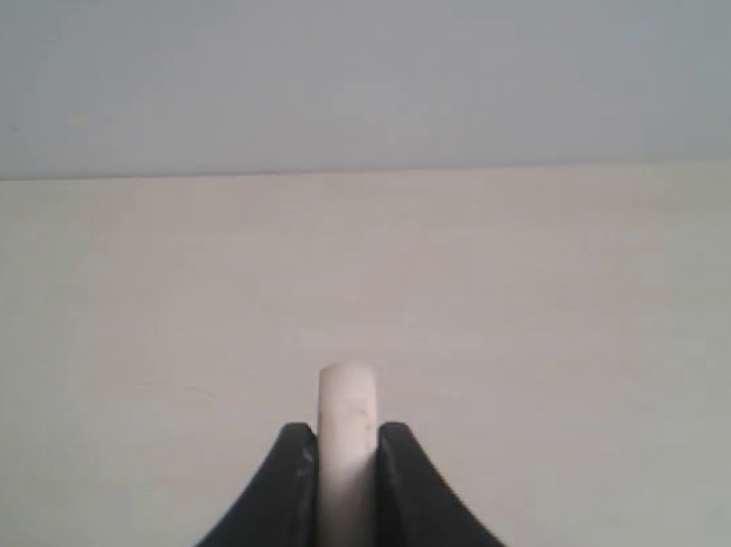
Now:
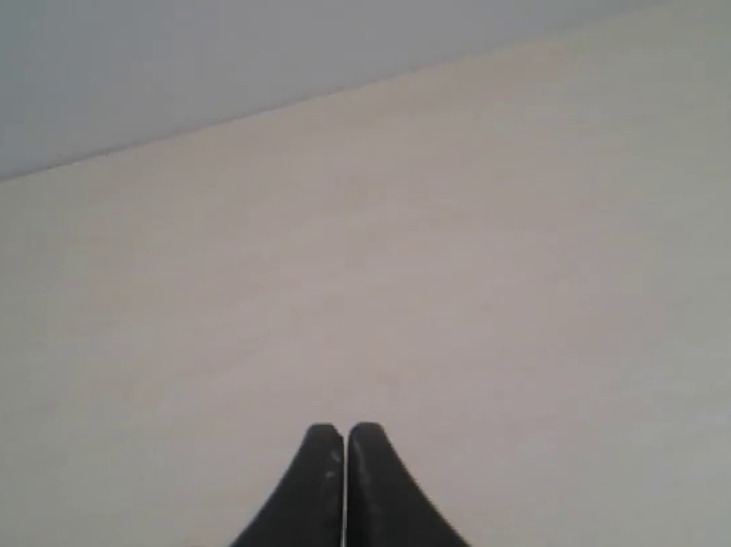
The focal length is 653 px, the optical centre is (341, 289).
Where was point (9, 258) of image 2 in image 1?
[127, 285]
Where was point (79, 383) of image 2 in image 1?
[187, 473]
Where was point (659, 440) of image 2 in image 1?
out of view
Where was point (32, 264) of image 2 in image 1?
[151, 301]
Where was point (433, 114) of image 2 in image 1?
[662, 220]
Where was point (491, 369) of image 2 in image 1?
out of view
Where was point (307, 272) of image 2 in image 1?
[481, 399]
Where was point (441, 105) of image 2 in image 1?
[674, 210]
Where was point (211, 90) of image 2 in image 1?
[394, 137]
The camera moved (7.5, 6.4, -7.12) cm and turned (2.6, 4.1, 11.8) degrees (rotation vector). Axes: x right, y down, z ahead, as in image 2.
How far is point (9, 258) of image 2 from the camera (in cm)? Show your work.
In image 1: (127, 285)
Lens distortion: small
With the camera's turn undone = (127, 285) rotated by (-2.6, -4.1, -11.8) degrees = (81, 365)
Shift in y = 365 − 258 = 107 px
Pixels from centre = 365 − 289 = 76 px
Depth = (focal length × move down − pixels from centre × move ahead) / shift = (653 × 6.4 − 76 × (-7.12)) / 107 = (4179.2 − (-541.12)) / 107 = 4720.32 / 107 = 44.1 cm
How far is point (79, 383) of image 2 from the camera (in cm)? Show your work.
In image 1: (187, 473)
Lens distortion: small
With the camera's turn undone = (187, 473) rotated by (-2.6, -4.1, -11.8) degrees = (180, 542)
Shift in y = 542 − 383 = 159 px
Pixels from centre = 542 − 289 = 253 px
Depth = (focal length × move down − pixels from centre × move ahead) / shift = (653 × 6.4 − 253 × (-7.12)) / 159 = (4179.2 − (-1801.36)) / 159 = 5980.56 / 159 = 37.6 cm
